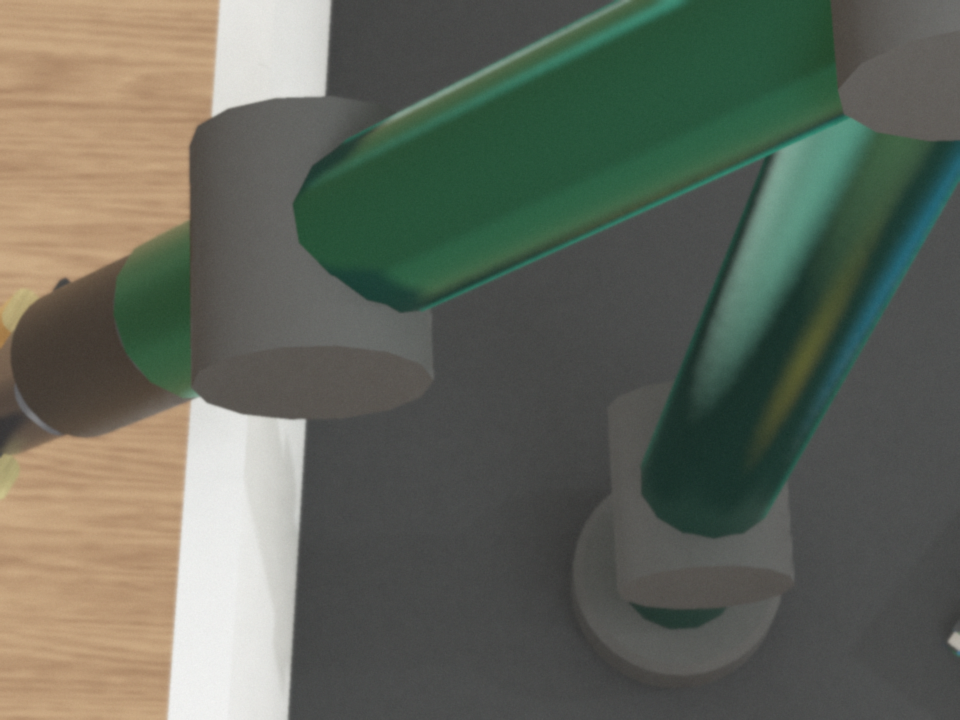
farther from camera: the point at x=655, y=67 than the point at x=575, y=565?
no
how far away is the point at x=655, y=67 from the point at x=716, y=674
(Unit: meters) No need to be exact.
Roughly 0.6 m in a straight line.
From this vantage point, how far off is the point at x=780, y=511? (Unit: meters) No need to be exact.
That's 1.2 m.
For the point at x=716, y=674 and the point at x=532, y=85, whose distance to the camera is larger?
That would be the point at x=716, y=674.
Compute the norm of the vector from the point at x=780, y=511 to the point at x=532, y=85. (Unit: meters) No need to be exact.
Just about 0.4 m.
Estimate how far from the lens the point at x=826, y=518 is. (Unit: meters) No need to be exact.
Somewhere near 1.4 m.
